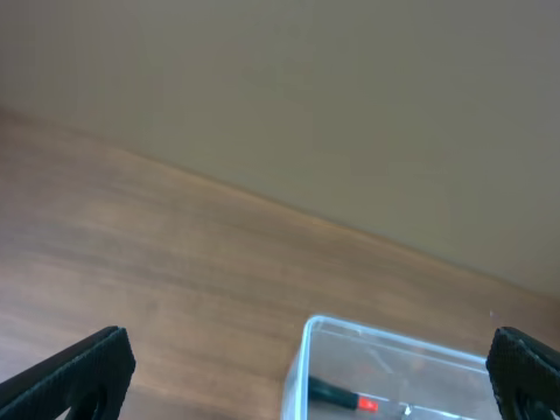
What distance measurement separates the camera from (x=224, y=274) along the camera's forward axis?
1.684 ft

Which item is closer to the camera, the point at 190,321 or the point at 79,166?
the point at 190,321

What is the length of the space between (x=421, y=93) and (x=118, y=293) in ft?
1.602

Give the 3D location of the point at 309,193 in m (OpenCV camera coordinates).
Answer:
(0.054, -0.030, 0.673)

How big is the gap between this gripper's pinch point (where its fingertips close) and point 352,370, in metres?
0.366

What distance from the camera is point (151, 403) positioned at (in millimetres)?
361

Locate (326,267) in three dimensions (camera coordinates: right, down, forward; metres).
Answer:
(0.073, 0.090, 0.587)

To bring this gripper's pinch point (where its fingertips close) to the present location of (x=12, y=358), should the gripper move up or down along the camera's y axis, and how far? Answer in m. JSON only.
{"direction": "down", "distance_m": 0.099}

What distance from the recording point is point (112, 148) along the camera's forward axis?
65.8cm

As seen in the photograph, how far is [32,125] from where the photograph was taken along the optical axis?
0.641 m

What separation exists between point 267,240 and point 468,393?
33.8 cm

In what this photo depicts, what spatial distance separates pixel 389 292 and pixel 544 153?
336 mm

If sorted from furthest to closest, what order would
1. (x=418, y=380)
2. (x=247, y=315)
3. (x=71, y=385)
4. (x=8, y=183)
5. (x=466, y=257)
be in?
(x=466, y=257), (x=8, y=183), (x=247, y=315), (x=418, y=380), (x=71, y=385)

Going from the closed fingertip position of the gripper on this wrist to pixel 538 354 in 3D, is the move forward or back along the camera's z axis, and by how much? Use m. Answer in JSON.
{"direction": "back", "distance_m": 0.023}

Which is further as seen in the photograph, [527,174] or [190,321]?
[527,174]

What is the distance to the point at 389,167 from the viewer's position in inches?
24.59

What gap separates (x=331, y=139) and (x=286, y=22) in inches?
7.27

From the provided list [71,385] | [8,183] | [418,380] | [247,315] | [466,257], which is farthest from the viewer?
[466,257]

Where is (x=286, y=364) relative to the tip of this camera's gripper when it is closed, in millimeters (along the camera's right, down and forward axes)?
(0, 143, 339)

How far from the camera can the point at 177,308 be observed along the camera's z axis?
1.478 feet

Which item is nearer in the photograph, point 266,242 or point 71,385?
point 71,385

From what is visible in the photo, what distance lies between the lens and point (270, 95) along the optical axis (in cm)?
58.6

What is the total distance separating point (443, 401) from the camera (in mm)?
431

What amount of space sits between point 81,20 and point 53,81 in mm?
116

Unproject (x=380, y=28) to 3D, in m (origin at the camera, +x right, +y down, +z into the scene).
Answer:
(0.139, -0.250, 0.510)

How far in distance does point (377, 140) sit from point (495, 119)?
18.2 cm

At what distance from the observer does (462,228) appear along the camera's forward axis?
0.669 m
